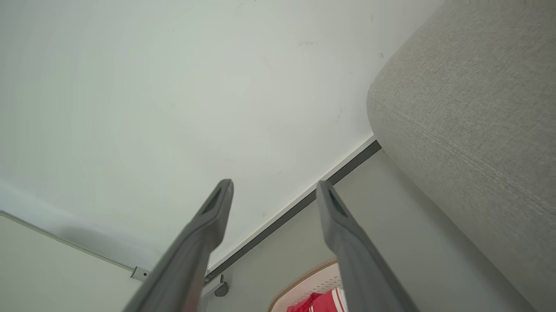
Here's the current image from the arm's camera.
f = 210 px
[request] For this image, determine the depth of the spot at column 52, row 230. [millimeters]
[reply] 883mm.
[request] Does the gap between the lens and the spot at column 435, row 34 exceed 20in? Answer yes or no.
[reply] No.
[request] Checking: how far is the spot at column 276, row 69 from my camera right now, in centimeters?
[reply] 59.0cm.
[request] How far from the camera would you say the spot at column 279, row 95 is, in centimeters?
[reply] 63.1cm.
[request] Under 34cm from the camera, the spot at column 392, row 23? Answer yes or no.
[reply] No.
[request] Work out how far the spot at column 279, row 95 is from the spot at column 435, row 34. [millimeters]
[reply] 406mm.
